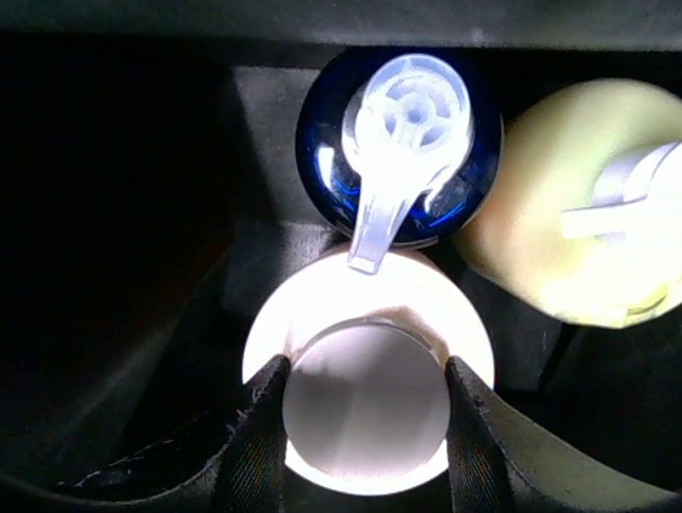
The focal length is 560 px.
Using depth, how far is the spot at (x=335, y=424) from the spot at (x=425, y=226) (inches)? Format: JSON

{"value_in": 2.1}

Estimate depth: the pale yellow-green bottle at (x=569, y=211). In inches, please. Format: JSON

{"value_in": 4.7}

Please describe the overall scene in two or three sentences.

The photograph looks down into a dark, shadowy container holding three bottles close together. One is dark blue with a translucent pump top, one is pale yellow-green with a white top, and one is pale with a round white cap. Two black gripper fingers are positioned on either side of the round cap.

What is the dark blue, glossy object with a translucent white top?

A pump bottle

How far are the spot at (x=147, y=469) and the pale yellow-green bottle at (x=569, y=211) from each other (inches)? Format: JSON

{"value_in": 3.8}

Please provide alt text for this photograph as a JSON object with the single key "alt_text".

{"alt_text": "Top-down view of three bottles in a dark container, with black gripper fingers on either side of a round white cap."}

How much distance separates the camera from the spot at (x=448, y=213) (inches)? Format: JSON

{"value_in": 5.7}

